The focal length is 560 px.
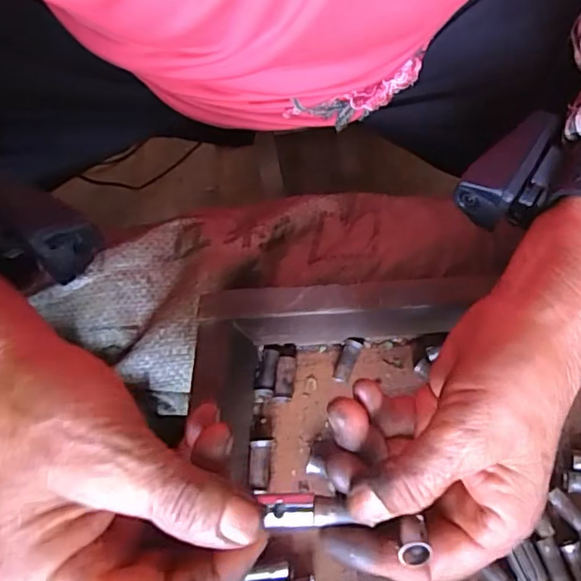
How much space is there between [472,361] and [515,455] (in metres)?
0.037

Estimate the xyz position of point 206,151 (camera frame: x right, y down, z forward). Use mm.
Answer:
(-120, -214, 864)

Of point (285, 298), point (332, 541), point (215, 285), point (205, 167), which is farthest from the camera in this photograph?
point (205, 167)

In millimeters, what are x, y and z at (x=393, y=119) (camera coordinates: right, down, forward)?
(96, -159, 495)

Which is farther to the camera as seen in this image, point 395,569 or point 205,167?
point 205,167

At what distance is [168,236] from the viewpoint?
1.211ft

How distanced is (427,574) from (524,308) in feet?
0.355

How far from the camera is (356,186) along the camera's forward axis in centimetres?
76.2

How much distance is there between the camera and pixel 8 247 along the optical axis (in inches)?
10.95

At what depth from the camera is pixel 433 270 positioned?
1.133 feet

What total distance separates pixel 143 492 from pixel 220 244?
0.568ft

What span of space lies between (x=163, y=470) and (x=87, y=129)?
32.8 centimetres

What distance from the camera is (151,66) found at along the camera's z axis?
0.354 meters

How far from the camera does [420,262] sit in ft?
1.137

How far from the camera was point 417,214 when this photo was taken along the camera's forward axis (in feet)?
1.184

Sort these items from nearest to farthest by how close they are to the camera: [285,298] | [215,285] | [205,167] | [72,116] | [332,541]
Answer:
[332,541]
[285,298]
[215,285]
[72,116]
[205,167]

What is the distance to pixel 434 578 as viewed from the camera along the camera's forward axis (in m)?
0.215

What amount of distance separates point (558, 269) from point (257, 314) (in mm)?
152

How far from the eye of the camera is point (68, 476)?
0.666ft

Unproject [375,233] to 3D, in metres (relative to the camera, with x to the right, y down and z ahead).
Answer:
(0.057, -0.038, 0.360)

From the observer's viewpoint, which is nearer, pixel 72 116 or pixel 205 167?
pixel 72 116

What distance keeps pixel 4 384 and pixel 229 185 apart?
0.683 metres

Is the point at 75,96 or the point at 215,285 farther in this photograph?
the point at 75,96
